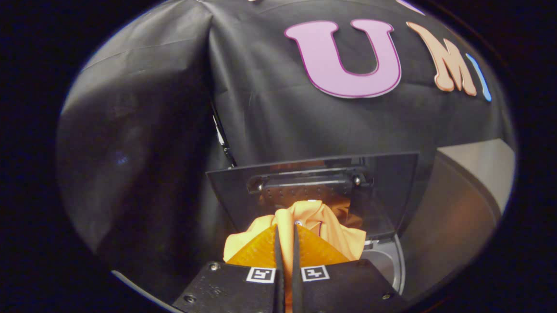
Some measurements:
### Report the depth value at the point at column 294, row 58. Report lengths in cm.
35.0 cm.

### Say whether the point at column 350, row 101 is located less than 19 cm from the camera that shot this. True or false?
False.

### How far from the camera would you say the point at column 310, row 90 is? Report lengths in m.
0.383 m.

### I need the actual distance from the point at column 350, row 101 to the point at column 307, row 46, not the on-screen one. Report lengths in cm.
20.9 cm.

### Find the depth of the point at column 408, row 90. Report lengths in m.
0.279 m.

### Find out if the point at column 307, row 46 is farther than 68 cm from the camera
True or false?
False.

